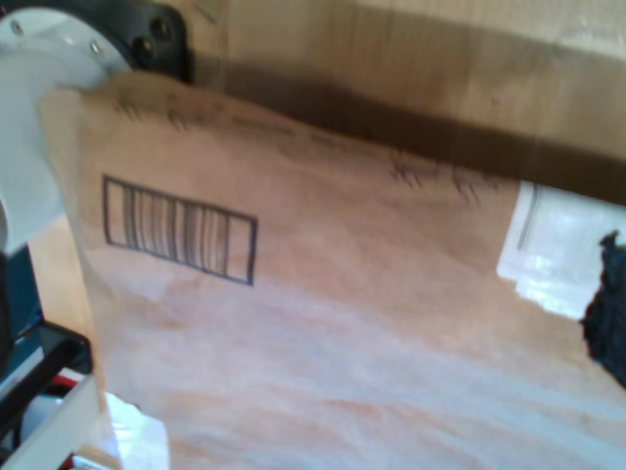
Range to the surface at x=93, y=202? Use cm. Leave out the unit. 29.0
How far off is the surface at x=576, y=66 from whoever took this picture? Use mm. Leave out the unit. 268
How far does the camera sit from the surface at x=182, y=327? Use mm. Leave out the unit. 327
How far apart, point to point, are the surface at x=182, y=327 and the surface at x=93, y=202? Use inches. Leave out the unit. 3.3
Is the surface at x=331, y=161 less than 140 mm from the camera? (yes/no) No
